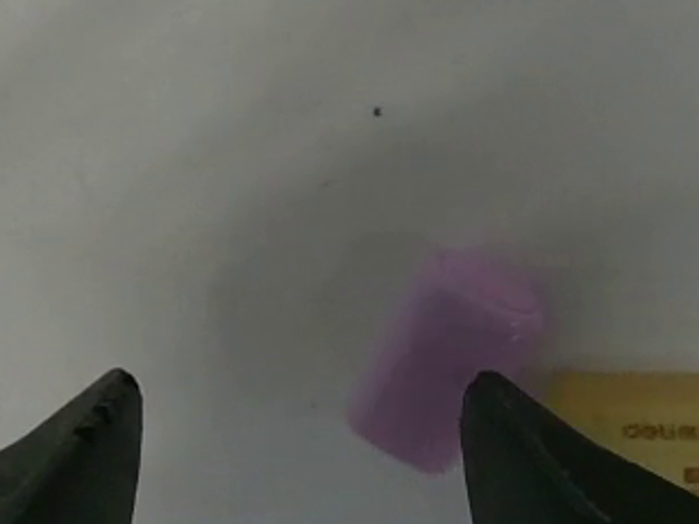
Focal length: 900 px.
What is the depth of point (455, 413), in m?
0.161
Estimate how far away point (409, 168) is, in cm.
16.2
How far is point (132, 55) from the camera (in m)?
0.175
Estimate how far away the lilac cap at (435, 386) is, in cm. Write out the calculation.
Real span ≈ 4.1 cm
Edges: (396, 457), (502, 267)
Span in pixels = sqrt((502 - 396)^2 + (457 - 267)^2) = 218 px
Depth = focal length * real span / span in pixels = 900 * 4.1 / 218 = 16.9 cm
